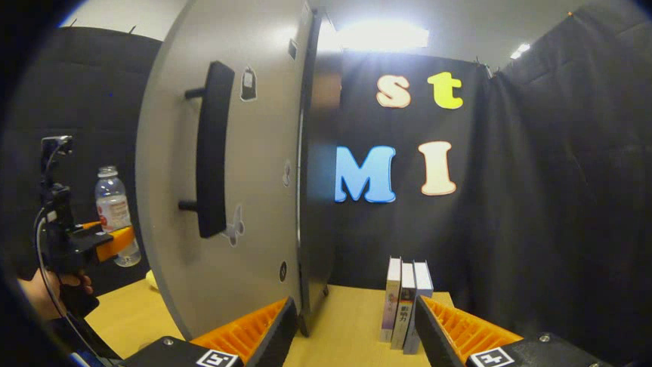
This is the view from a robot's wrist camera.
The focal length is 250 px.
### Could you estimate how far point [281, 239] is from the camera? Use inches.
15.5 in

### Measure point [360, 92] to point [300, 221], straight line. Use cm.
95.8 cm

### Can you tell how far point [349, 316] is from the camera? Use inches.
23.4 in

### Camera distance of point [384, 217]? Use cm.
101.2 cm

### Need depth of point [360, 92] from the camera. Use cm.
117.1 cm

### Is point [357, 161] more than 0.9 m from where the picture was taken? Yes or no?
yes

